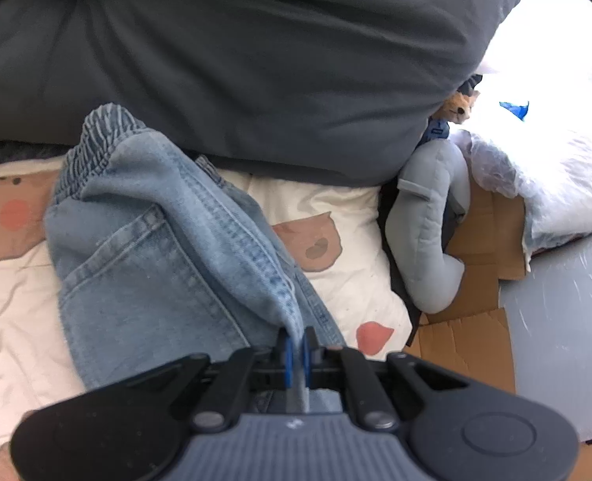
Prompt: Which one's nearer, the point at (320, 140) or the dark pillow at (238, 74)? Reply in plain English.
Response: Of the point at (320, 140) and the dark pillow at (238, 74), the shallower in depth is the dark pillow at (238, 74).

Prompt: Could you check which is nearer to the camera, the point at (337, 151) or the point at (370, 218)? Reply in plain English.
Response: Comparing the point at (337, 151) and the point at (370, 218), the smaller distance from the camera belongs to the point at (337, 151).

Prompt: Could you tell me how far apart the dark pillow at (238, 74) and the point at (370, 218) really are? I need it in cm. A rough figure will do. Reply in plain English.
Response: Taking depth into account, the dark pillow at (238, 74) and the point at (370, 218) are 29cm apart.

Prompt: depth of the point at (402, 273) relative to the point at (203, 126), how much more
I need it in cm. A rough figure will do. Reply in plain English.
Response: With the point at (203, 126) set to zero depth, the point at (402, 273) sits at 15cm.

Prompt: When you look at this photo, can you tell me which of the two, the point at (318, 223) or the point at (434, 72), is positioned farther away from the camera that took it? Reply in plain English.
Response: Between the point at (318, 223) and the point at (434, 72), the one lying at greater depth is the point at (318, 223).

